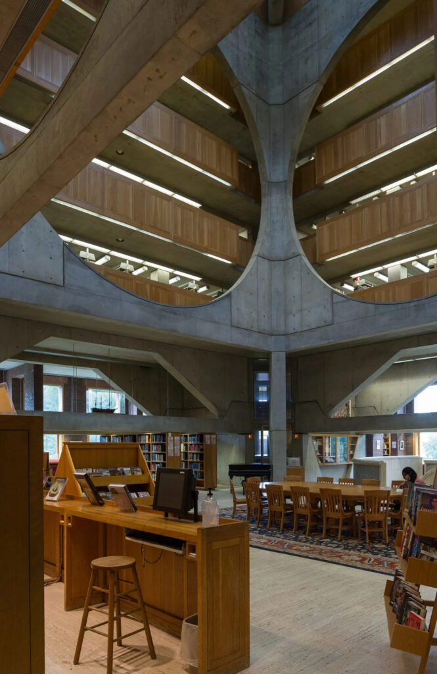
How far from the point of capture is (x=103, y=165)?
595 inches

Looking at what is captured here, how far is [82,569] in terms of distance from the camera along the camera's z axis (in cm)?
516

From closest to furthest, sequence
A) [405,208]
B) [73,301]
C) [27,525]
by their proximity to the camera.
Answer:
[27,525] < [73,301] < [405,208]

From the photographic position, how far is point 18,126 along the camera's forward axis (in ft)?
44.7

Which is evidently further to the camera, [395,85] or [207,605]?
[395,85]

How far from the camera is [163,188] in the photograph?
1633 cm

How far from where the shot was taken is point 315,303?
14766mm

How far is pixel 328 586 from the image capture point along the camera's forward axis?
5.94 m

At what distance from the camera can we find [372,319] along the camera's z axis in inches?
530

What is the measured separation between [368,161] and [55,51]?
29.0 ft

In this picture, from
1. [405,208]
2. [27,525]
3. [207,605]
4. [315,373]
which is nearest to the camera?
[27,525]

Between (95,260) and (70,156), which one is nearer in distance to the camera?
(70,156)

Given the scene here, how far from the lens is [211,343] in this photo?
1555cm

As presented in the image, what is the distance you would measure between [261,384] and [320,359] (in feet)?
7.89

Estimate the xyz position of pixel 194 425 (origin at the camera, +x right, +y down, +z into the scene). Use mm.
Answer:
(-733, 2740, 16078)

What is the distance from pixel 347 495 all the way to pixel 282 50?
1353 centimetres

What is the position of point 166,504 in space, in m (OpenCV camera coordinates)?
(-0.43, 1.39, 4.32)

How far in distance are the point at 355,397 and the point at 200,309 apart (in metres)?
8.89

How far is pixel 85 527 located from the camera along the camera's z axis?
17.3 feet

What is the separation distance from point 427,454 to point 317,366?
9.46 meters

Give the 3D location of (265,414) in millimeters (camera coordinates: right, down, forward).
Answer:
(1614, 2694, 17938)

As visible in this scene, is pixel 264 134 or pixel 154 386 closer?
pixel 264 134

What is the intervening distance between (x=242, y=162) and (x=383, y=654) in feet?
55.9
